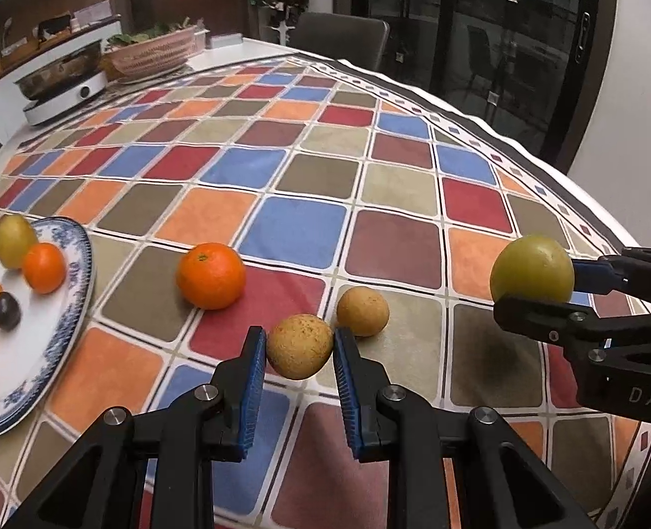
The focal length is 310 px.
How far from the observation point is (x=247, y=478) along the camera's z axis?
116 mm

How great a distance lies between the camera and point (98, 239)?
20.9cm

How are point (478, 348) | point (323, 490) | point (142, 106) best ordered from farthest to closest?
point (142, 106), point (478, 348), point (323, 490)

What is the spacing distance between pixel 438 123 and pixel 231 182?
295mm

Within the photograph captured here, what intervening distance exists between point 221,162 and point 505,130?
1.294 metres

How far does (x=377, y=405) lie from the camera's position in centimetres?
7.7

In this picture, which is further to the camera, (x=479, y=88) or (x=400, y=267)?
(x=479, y=88)

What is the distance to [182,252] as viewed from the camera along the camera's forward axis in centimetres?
20.4

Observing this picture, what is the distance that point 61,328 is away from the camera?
0.143 metres

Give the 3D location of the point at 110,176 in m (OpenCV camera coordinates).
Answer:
(-0.238, -0.098, 0.272)

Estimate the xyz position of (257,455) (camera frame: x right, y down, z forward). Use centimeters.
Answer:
(-3.1, 9.2, 12.5)

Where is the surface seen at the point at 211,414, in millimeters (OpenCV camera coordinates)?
(-29, 39, 69)

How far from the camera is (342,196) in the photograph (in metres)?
0.251

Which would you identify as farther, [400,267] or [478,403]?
[400,267]

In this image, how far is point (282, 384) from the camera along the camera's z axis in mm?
150

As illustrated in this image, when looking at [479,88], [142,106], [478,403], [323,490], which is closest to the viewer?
[323,490]

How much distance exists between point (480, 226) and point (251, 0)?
2337 mm

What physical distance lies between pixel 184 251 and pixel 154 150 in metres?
0.189

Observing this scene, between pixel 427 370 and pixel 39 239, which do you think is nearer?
pixel 427 370

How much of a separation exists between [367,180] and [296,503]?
0.249 m

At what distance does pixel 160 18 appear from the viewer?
1404 millimetres

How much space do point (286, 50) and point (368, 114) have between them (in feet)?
1.727

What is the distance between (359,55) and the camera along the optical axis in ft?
2.003
